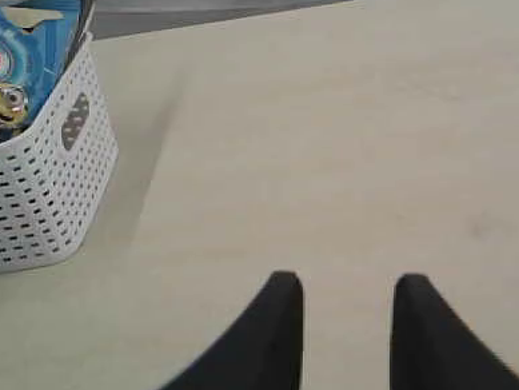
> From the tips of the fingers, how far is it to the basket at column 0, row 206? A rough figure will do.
31 cm
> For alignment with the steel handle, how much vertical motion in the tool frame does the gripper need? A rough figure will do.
Up by 1 cm
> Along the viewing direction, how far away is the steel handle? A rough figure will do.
45 cm
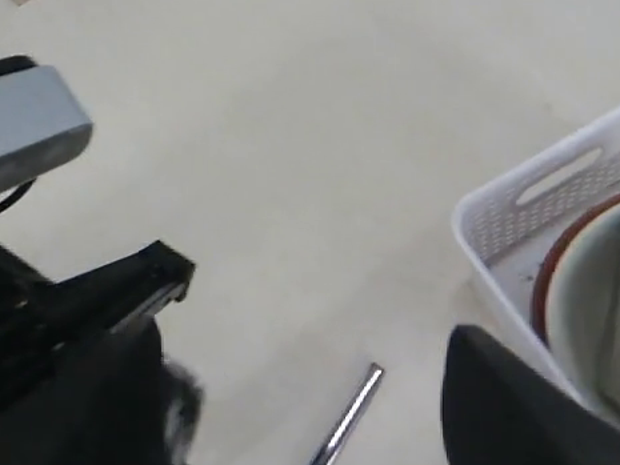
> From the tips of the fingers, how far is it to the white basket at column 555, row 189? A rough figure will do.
29 cm
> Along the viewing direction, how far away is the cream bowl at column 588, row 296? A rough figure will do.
32 cm
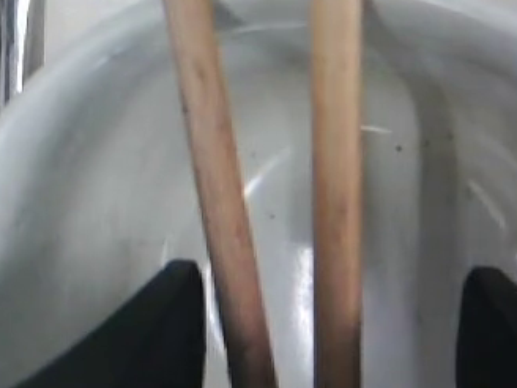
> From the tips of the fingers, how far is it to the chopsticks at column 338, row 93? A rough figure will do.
4 cm
